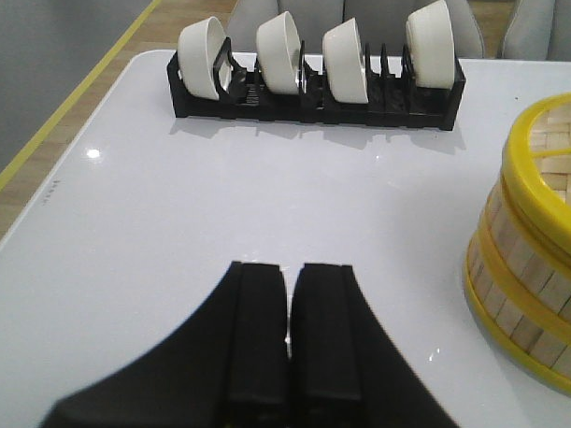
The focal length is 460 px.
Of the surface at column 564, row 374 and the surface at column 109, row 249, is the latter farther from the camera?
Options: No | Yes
Yes

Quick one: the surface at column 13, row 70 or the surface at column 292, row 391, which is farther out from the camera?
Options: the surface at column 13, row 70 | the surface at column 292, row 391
the surface at column 13, row 70

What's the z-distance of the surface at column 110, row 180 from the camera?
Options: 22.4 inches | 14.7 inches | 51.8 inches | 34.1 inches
22.4 inches

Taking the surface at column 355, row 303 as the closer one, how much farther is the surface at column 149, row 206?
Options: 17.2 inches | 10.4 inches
17.2 inches

